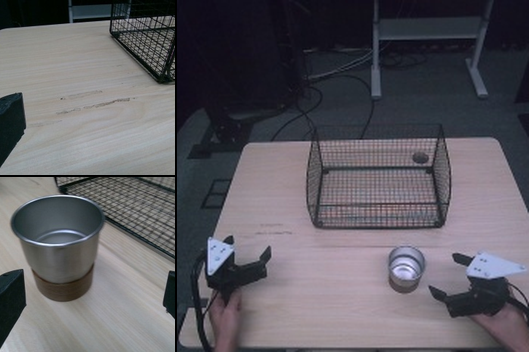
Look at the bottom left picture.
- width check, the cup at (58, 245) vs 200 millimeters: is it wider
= no
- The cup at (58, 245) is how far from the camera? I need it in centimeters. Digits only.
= 11.1
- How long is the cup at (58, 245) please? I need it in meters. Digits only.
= 0.107
